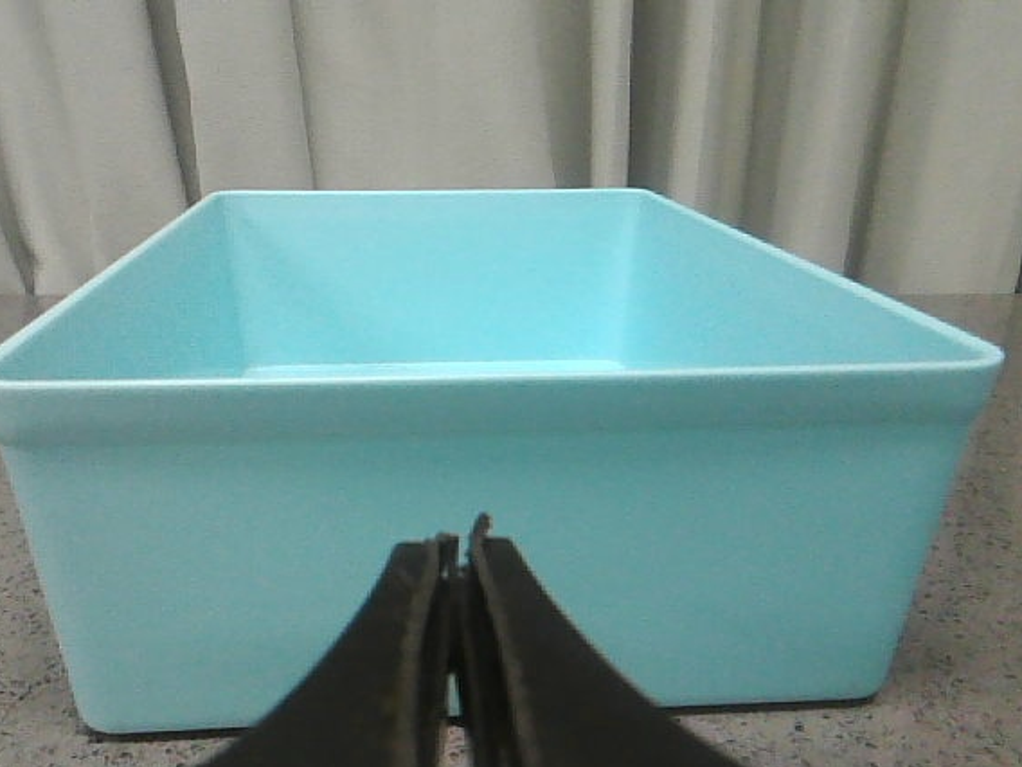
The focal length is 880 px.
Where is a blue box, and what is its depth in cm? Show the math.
Location: (711, 433)
Opposite edges: (10, 470), (968, 426)
Apparent size = √((968 - 10)² + (470 - 426)²) = 959 px
Actual size ≈ 21.8 cm
Depth = focal length · actual size / apparent size = 880 · 21.8 / 959 = 20.0 cm
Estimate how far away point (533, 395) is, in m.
0.194
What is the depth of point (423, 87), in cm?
64.1
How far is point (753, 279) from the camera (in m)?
0.341
